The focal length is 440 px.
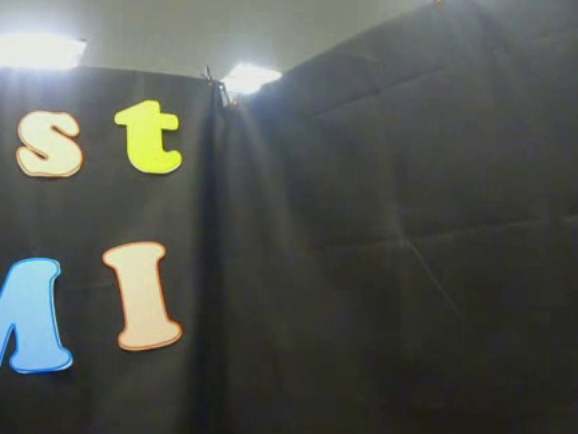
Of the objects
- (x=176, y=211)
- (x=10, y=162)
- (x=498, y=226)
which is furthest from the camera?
(x=176, y=211)

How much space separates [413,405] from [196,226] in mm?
734

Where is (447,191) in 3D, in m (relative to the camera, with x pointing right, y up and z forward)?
(0.310, 0.061, 0.778)

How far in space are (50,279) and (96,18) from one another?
2182 millimetres

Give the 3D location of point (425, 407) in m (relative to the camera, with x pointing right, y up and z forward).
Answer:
(0.285, -0.380, 0.701)

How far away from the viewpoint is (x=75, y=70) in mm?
1083

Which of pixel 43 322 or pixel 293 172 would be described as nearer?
pixel 43 322

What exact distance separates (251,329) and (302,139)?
0.54 metres

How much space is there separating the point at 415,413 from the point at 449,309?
22.6 cm

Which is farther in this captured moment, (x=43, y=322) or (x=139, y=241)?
(x=139, y=241)

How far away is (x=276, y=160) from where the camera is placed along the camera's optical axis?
1087mm

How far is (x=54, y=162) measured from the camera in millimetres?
950

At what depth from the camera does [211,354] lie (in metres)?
1.00

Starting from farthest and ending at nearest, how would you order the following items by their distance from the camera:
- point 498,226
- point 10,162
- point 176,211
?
point 176,211
point 10,162
point 498,226

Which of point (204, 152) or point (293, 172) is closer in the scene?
point (293, 172)

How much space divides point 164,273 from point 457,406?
75.8 centimetres

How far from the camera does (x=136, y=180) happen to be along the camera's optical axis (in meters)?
1.07

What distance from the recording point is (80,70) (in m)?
1.09

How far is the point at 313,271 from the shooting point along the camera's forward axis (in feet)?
3.09

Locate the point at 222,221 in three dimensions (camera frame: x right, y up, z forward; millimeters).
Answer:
(-181, -12, 1146)

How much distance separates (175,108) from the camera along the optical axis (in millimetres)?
1230

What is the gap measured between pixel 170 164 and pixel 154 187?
99 mm

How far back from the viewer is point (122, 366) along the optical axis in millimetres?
867
